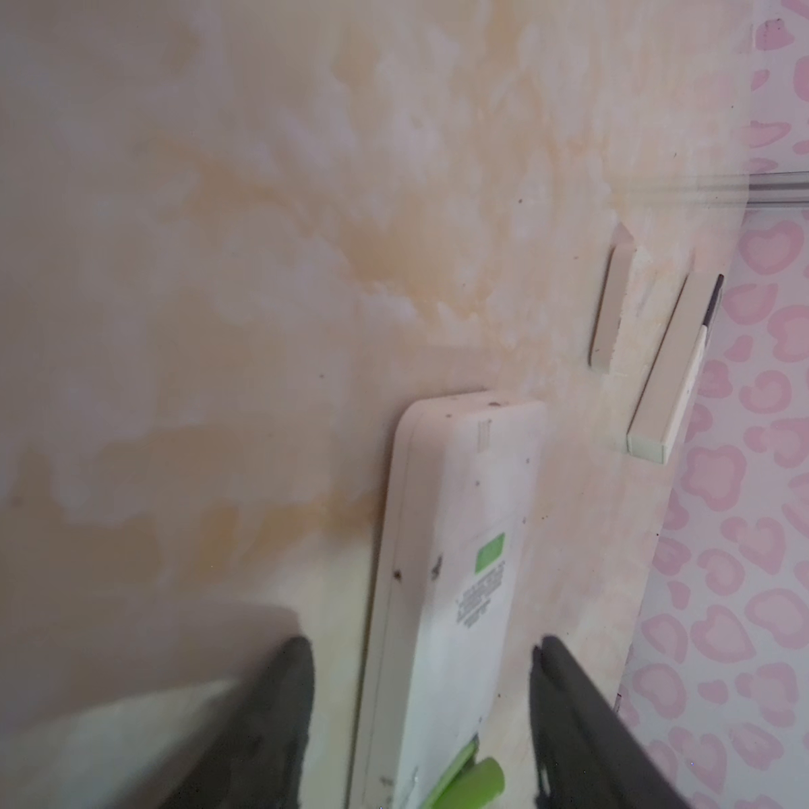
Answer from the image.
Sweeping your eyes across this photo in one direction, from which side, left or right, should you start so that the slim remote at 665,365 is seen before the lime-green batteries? right
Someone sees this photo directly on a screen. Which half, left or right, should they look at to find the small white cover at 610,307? right
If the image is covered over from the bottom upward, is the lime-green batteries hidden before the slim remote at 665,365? yes
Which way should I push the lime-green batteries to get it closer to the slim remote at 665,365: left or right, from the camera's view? right
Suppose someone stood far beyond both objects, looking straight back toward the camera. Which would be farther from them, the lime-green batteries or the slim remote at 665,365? the lime-green batteries
